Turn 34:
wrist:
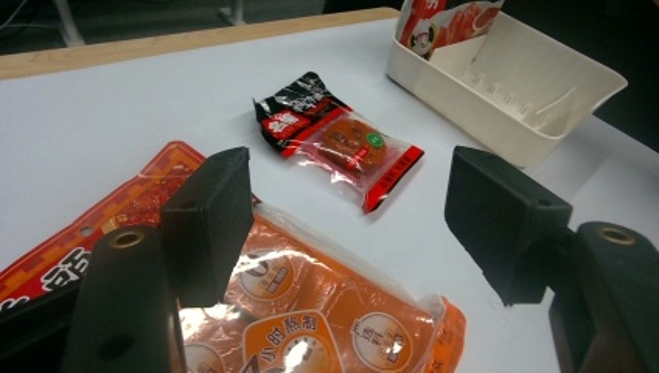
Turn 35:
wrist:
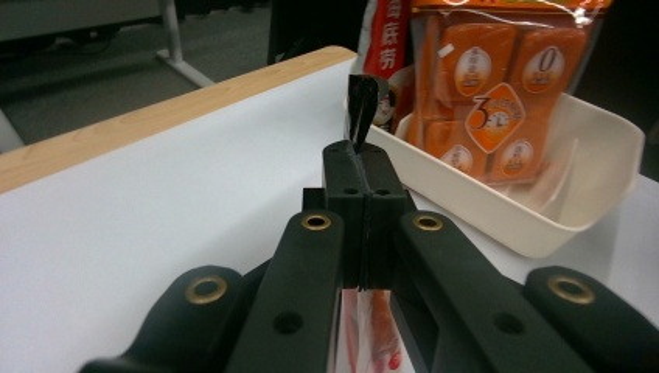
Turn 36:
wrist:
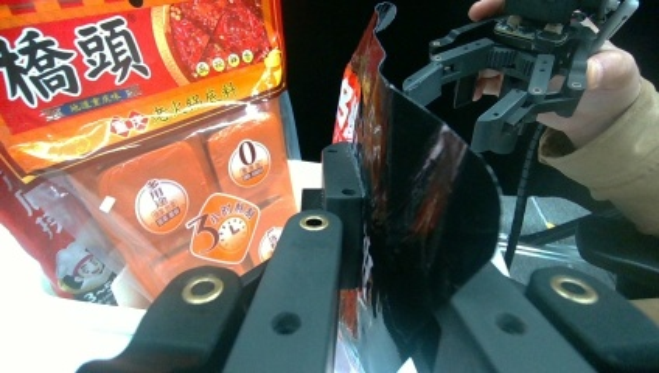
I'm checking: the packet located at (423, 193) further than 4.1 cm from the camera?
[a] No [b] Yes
b
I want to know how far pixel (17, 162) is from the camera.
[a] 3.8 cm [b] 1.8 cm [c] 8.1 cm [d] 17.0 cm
d
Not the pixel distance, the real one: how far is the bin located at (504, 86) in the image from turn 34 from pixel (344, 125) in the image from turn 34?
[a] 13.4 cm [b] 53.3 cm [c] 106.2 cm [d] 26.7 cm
d
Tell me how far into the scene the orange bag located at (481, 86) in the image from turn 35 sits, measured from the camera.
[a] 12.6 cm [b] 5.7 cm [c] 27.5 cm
c
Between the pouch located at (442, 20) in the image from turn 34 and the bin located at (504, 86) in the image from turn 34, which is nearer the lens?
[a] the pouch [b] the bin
a
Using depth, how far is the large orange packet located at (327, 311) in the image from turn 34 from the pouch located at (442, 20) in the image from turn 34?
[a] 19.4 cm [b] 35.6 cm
b
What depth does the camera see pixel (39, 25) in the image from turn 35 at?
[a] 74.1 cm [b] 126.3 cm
b
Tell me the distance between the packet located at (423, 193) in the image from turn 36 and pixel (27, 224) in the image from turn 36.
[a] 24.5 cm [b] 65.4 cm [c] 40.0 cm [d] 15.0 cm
a
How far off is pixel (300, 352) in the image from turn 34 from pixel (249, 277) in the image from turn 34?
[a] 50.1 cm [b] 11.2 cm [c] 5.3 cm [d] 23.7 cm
c
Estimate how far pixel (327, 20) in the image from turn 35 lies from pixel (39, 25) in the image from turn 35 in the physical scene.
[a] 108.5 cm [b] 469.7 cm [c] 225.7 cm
a
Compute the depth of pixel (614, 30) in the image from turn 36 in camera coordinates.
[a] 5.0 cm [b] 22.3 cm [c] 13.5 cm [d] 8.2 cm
b
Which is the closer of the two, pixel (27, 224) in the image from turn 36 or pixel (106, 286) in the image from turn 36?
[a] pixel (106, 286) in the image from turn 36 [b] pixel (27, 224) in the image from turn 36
b
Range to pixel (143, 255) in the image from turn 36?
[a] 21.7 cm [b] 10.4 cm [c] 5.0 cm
a
